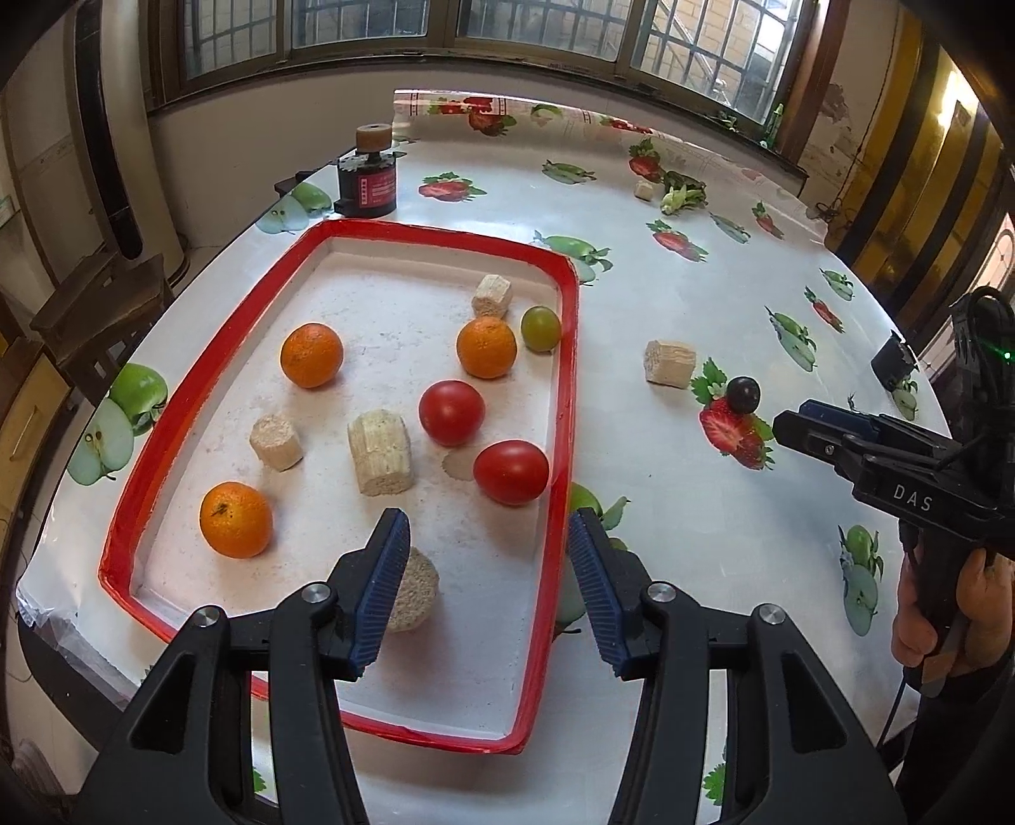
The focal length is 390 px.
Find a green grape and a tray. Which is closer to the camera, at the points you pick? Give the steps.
Green grape: pixel (540, 325), depth ≈ 23.0 cm
Tray: pixel (460, 683), depth ≈ 13.4 cm
Compare the depths: 13.4 < 23.0
Closer to the camera: tray
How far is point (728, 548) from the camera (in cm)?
18.3
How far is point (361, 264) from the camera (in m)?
0.279
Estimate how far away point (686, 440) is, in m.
0.222
